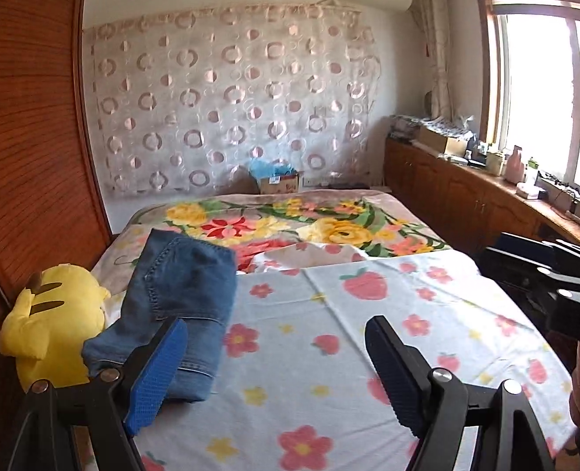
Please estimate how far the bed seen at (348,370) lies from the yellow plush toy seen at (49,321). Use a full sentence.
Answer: As the crow flies, the bed seen at (348,370) to the yellow plush toy seen at (49,321) is 54.7 centimetres.
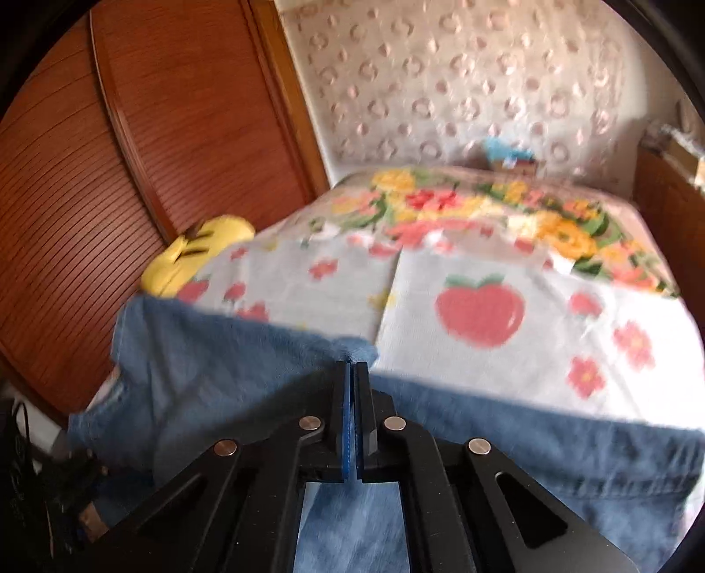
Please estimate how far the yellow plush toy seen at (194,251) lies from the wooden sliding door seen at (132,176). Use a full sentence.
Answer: As the crow flies, the yellow plush toy seen at (194,251) to the wooden sliding door seen at (132,176) is 33.7 centimetres.
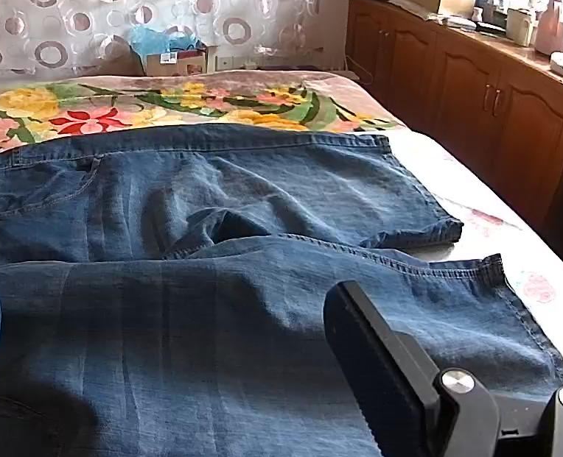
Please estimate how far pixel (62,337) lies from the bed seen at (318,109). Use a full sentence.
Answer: As the crow flies, pixel (62,337) to the bed seen at (318,109) is 125.0 centimetres.
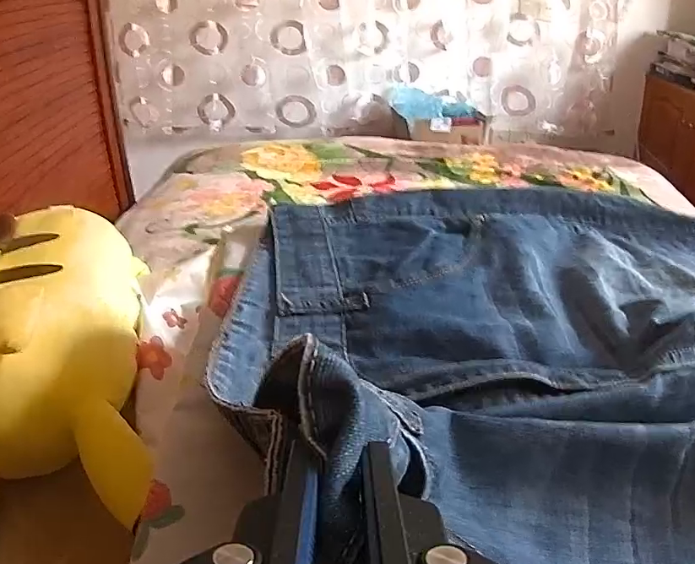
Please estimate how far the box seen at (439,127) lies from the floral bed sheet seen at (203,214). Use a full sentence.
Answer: As the crow flies, the box seen at (439,127) to the floral bed sheet seen at (203,214) is 115.5 centimetres.
